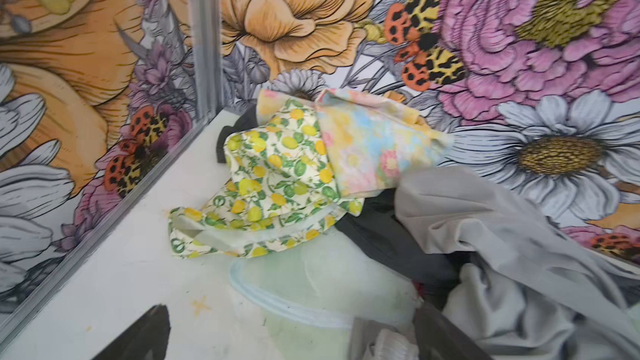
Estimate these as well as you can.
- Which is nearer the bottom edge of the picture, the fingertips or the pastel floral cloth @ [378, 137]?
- the fingertips
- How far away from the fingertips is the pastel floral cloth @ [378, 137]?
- 36.6 centimetres
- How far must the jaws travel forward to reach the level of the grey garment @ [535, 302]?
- 9.9 centimetres
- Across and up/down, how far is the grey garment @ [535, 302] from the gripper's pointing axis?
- right by 23.1 centimetres, down by 11.8 centimetres
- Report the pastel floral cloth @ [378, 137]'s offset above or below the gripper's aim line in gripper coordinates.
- down by 4.3 centimetres
